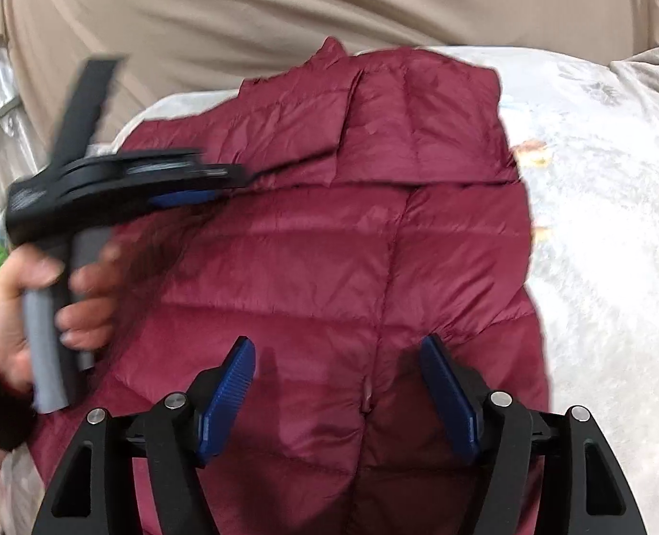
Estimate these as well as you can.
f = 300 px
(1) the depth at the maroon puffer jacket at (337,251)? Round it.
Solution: Somewhere near 16 centimetres.
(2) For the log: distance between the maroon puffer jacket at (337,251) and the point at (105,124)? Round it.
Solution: That's roughly 81 centimetres.
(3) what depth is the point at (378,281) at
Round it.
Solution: I'd say 14 centimetres.
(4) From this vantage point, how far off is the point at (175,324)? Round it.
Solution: The camera is 16 centimetres from the point at (175,324).
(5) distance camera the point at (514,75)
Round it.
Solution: Roughly 25 centimetres from the viewpoint.
